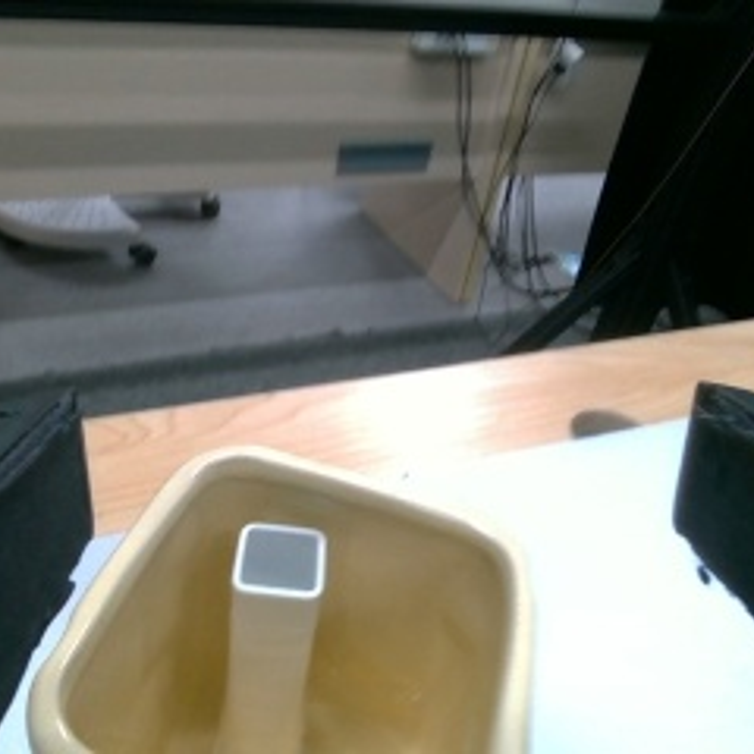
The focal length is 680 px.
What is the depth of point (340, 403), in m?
0.39
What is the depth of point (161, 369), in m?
1.40
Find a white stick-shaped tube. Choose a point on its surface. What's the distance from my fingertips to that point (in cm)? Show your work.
Where the fingertips would meet: pixel (366, 422), depth: about 11.4 cm
White stick-shaped tube: pixel (281, 551), depth: about 15.9 cm
Ahead = object depth - fingertip depth = 15.9 - 11.4 = 4.5 cm
Right of the fingertips: about -1.6 cm
Down from the fingertips: about 3.3 cm
Total distance = sqrt(ahead^2 + right^2 + down^2) = sqrt(4.5^2 + (-1.6)^2 + 3.3^2) = 5.8 cm
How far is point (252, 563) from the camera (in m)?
0.15
